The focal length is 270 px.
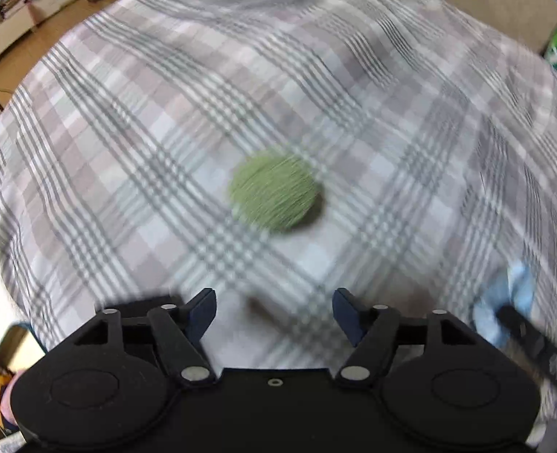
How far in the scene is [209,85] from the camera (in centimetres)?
23.7

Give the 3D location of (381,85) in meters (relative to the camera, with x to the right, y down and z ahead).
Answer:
(0.127, -0.173, 0.283)

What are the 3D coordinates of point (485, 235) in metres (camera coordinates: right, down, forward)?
(0.214, 0.008, 0.220)

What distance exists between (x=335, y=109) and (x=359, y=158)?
2.54 inches

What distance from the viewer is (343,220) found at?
221 millimetres

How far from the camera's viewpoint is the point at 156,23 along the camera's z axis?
27.3 centimetres

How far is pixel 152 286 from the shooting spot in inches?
7.61

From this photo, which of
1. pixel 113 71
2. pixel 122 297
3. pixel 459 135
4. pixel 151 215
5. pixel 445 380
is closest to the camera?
pixel 445 380

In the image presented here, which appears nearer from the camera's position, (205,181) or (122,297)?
(122,297)

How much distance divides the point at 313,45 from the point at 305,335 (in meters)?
0.289

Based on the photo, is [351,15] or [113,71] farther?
[351,15]

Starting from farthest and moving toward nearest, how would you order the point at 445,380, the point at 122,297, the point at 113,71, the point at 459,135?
the point at 459,135, the point at 113,71, the point at 122,297, the point at 445,380

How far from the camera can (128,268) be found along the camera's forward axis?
19.7cm

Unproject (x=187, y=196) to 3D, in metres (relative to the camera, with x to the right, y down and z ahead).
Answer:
(-0.078, -0.026, 0.224)

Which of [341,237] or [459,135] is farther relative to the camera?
[459,135]

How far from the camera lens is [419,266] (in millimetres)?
207

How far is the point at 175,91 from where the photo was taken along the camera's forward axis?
0.760ft

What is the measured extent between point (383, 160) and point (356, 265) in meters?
0.110

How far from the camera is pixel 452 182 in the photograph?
0.239 metres

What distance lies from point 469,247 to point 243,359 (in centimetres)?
22.6

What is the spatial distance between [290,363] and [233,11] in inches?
16.31

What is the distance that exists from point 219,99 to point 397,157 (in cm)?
18.4

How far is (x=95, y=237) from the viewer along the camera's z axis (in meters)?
0.201
